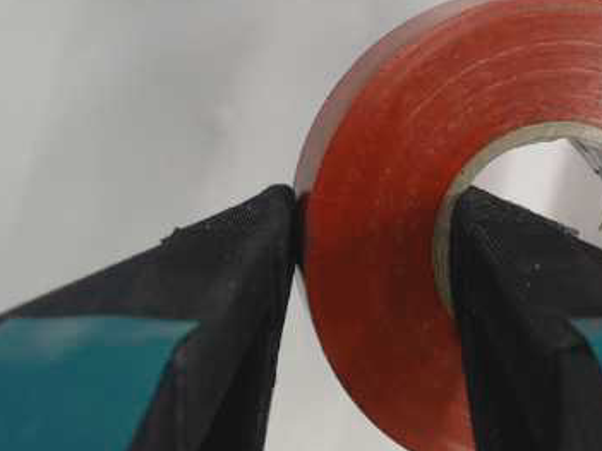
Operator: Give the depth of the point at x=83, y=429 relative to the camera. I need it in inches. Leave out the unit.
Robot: 3.0
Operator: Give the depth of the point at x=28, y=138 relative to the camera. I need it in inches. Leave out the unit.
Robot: 9.0
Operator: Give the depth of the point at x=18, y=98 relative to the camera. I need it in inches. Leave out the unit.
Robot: 9.0
